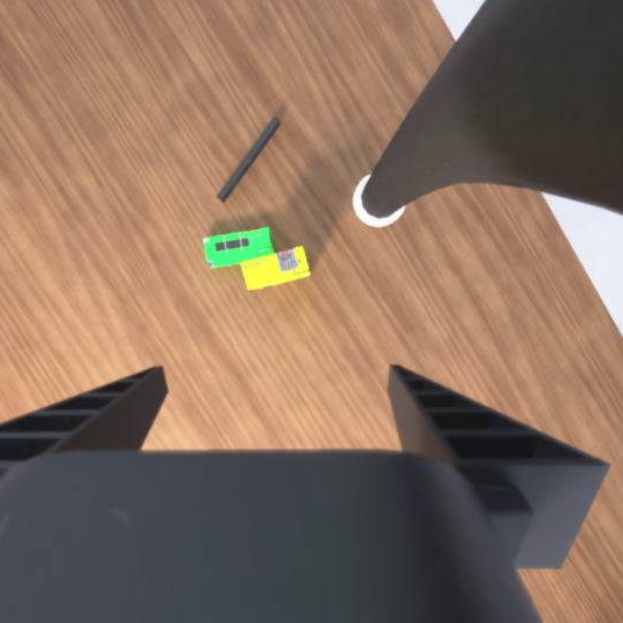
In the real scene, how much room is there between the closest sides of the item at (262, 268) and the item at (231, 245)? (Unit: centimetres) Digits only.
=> 0.8
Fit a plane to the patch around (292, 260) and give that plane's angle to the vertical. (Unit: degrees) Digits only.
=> 90
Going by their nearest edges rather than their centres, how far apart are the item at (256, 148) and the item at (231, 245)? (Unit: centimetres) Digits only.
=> 5.9
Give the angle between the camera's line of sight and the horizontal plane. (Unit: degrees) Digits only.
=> 85
